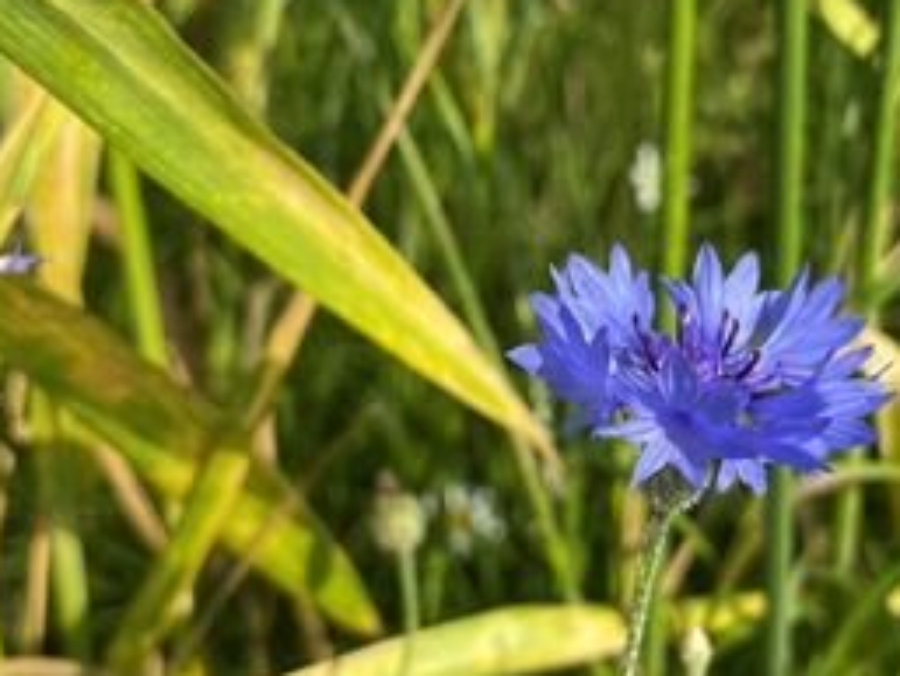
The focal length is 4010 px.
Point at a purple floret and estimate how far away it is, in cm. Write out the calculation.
Position in the image: (705, 369)
Edge pixels: (523, 345), (884, 401)
Apparent size = sqrt((884 - 523)^2 + (401 - 345)^2) = 365 px
Actual size: about 3.8 cm
Distance = focal length * actual size / apparent size = 4010 * 3.8 / 365 = 41.7 cm
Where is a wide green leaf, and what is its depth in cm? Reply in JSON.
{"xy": [376, 674], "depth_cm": 53.1}
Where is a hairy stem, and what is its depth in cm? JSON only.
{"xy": [632, 667], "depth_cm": 43.1}
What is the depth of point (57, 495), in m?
0.540
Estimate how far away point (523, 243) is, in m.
0.612
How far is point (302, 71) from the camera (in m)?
0.646
